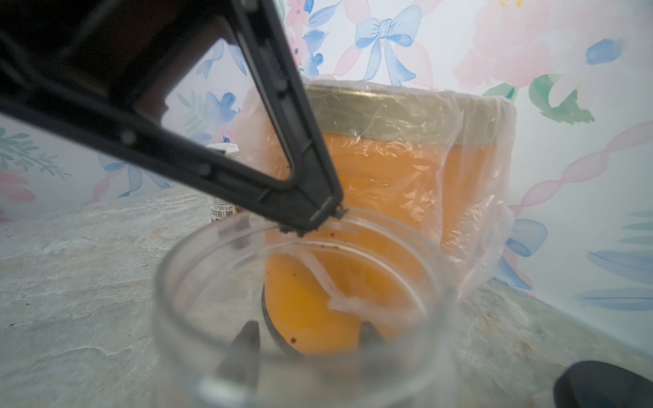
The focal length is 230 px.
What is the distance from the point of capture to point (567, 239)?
0.372m

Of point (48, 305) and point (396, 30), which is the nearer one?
point (48, 305)

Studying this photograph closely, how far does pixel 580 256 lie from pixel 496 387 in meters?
0.269

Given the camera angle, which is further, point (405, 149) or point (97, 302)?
point (97, 302)

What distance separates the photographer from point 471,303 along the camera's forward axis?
14.24 inches

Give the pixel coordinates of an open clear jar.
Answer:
[300, 282]

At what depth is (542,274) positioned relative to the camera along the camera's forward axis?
39.8cm

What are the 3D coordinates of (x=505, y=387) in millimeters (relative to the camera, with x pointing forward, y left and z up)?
(260, -220, -194)

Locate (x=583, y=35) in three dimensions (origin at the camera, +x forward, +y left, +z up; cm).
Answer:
(31.9, -37.7, 21.9)

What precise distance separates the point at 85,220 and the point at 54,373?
0.330m

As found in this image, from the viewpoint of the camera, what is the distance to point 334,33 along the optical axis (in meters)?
0.600

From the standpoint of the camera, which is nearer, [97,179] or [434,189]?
[434,189]

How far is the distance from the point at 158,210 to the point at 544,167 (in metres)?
0.743

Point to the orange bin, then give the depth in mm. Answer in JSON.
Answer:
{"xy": [406, 158], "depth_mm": 151}

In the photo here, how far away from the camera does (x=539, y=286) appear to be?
0.402m

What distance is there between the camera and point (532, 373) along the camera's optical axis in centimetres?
27.5

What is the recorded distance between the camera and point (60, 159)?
515 mm

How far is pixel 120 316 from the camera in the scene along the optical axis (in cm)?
29.1

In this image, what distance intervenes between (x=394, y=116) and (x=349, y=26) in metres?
0.548
